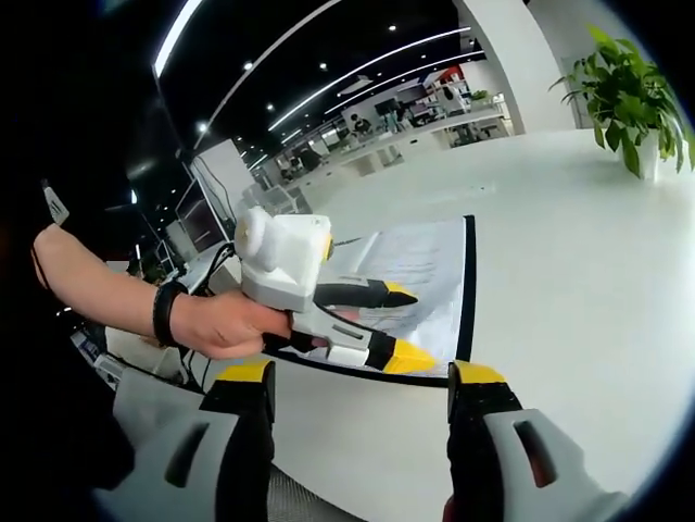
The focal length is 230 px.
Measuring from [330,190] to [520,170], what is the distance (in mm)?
2529

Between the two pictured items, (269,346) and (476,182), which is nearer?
(269,346)

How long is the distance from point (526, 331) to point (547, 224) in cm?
20.1

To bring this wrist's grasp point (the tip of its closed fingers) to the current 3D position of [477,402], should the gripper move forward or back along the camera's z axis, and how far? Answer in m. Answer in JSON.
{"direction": "back", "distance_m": 0.034}

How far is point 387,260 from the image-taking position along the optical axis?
379mm

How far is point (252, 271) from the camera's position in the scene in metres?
0.162

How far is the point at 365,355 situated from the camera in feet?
0.564

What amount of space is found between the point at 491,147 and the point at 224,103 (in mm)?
3914

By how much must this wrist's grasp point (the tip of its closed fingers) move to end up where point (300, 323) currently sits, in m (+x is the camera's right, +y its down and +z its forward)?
(-0.047, -0.017, 0.045)

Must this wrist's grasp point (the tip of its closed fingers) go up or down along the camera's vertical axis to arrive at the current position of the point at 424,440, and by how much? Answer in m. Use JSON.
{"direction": "down", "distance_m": 0.083}

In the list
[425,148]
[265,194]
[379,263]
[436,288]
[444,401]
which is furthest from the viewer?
[265,194]

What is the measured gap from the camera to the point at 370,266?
15.23 inches

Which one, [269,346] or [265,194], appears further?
[265,194]

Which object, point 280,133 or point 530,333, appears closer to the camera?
point 530,333

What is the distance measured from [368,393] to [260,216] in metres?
0.193

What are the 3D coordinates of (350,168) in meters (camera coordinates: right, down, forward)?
(-0.075, -1.250, 2.747)

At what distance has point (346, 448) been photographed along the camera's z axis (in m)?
0.165

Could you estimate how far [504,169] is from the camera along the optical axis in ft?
1.584

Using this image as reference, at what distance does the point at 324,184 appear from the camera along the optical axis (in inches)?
108.09

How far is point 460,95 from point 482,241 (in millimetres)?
4670

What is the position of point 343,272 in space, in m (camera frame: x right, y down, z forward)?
(-0.022, 0.012, 0.418)

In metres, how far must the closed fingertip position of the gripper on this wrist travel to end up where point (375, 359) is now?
0.054

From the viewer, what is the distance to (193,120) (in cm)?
257.1

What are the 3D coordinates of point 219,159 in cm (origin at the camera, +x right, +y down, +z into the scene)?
(-282.6, -221.3, 378.3)

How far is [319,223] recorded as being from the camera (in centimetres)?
17.9

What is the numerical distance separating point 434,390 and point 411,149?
244.4 cm

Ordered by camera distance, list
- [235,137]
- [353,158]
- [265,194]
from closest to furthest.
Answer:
[353,158] → [265,194] → [235,137]
